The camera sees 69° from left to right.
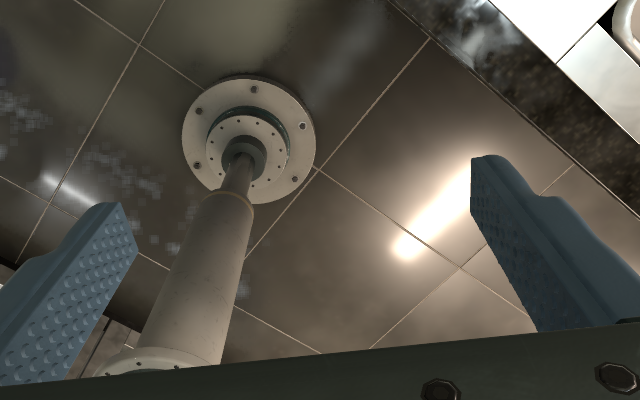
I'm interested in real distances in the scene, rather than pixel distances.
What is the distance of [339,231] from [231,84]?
57.8cm

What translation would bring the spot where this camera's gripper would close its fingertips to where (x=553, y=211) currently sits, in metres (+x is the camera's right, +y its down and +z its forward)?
(0.063, 0.001, -0.042)

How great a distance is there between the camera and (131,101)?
132.2cm

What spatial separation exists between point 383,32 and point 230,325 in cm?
113.2

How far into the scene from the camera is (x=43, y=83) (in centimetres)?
129.6

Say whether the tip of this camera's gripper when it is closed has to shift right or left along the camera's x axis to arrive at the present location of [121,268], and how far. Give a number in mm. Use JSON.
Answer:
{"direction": "left", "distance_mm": 54}

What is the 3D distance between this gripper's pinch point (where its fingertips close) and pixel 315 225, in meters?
1.369

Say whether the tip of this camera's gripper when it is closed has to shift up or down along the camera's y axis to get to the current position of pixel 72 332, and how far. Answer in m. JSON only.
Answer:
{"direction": "down", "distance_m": 0.031}

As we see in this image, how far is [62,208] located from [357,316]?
1049 mm

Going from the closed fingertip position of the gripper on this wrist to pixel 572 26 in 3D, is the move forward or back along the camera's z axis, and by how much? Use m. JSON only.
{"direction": "forward", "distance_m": 0.207}

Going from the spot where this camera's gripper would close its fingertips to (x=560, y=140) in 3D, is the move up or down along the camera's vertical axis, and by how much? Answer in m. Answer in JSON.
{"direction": "up", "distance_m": 0.053}

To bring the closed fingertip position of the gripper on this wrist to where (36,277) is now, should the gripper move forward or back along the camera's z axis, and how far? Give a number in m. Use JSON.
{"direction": "back", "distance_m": 0.037}

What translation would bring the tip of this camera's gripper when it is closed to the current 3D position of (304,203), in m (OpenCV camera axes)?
(-0.041, 0.009, 1.328)

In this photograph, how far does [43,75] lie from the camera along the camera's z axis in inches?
50.64

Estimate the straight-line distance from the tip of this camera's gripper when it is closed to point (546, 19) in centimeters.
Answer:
30.5

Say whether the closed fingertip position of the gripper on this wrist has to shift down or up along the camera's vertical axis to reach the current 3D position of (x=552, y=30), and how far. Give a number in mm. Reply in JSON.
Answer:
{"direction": "up", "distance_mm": 132}

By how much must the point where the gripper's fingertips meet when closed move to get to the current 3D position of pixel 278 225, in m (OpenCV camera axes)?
(-0.126, 0.080, 1.365)

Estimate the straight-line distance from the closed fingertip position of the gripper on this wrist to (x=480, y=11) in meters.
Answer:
0.282

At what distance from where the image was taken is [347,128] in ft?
4.477

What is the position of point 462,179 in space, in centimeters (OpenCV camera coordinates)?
(43.8, -6.3, 144.6)
